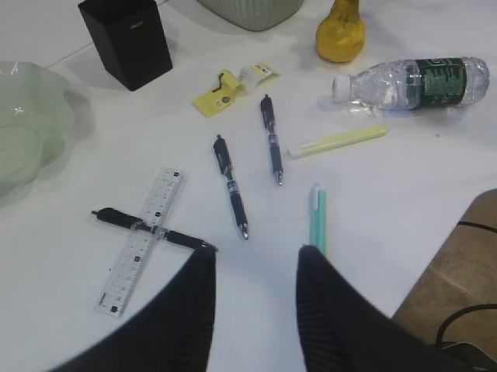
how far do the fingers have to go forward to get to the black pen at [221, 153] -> 332 millimeters
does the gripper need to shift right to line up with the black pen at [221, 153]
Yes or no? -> no
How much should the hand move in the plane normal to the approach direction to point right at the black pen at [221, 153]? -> 37 millimeters to the left, then 68 millimeters down
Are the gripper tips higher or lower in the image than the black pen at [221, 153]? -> lower
